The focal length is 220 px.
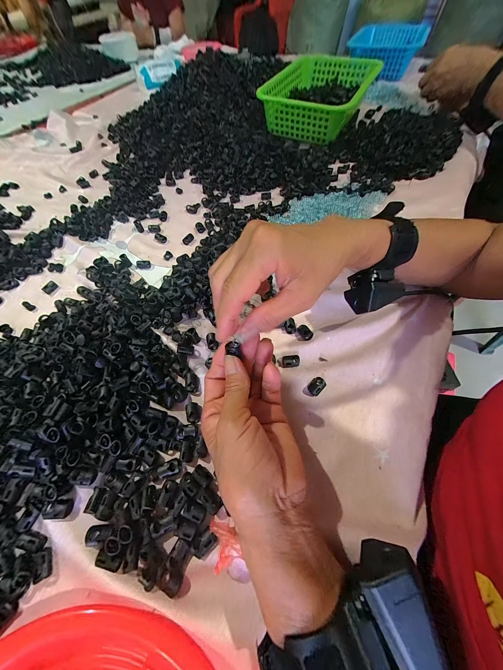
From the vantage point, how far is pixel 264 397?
213 millimetres

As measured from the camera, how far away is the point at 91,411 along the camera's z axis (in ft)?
0.762

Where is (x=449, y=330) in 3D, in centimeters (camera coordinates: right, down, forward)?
(24.2, -0.6, 27.5)

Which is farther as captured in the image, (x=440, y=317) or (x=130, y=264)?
(x=130, y=264)

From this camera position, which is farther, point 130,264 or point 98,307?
point 130,264

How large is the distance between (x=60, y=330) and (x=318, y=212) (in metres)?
0.420

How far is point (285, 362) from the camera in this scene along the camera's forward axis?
0.865 feet

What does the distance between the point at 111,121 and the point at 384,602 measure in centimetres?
101.4

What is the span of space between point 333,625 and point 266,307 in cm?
19.6

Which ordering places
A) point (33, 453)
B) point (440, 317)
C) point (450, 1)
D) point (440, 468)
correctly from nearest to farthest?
point (33, 453) → point (440, 468) → point (440, 317) → point (450, 1)

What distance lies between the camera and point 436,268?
25.2 cm

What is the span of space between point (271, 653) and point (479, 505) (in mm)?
186

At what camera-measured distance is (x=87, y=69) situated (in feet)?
2.799

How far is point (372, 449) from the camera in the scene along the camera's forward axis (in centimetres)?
22.0

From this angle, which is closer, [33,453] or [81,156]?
[33,453]

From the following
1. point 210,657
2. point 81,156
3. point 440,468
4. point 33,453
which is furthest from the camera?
point 81,156

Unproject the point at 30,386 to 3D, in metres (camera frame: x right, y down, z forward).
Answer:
(-0.245, 0.057, 0.249)

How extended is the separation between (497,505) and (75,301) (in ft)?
1.623

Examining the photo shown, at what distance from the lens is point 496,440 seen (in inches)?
7.81

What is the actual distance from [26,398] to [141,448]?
14.1cm

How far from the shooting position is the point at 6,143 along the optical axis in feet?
1.866

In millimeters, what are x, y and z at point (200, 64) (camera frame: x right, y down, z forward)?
(-122, -645, 536)

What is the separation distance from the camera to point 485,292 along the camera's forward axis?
10.46 inches
